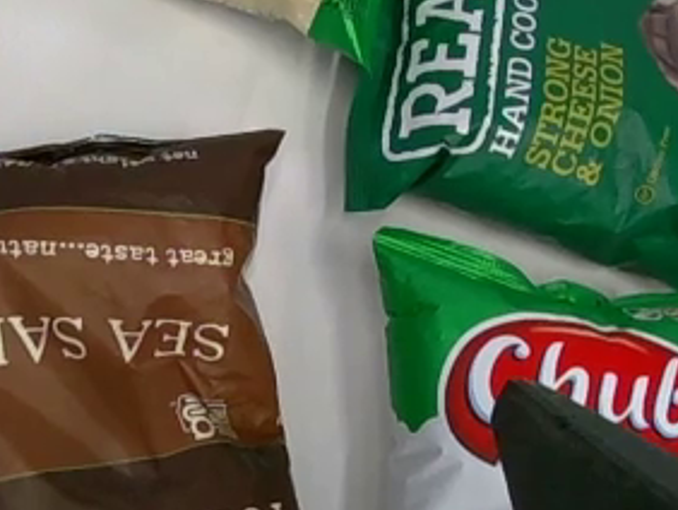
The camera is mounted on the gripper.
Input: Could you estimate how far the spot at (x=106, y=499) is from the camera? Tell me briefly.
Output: Its depth is about 12.9 in.
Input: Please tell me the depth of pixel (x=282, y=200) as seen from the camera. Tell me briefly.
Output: I'd estimate 17.8 in.
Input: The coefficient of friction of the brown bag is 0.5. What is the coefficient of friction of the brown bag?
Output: It is 0.5.
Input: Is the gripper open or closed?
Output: It isn't clear, because only one dark finger-like part shows at the bottom edge.
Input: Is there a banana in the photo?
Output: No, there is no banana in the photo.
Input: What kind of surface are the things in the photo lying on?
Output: They are lying on a plain white surface.
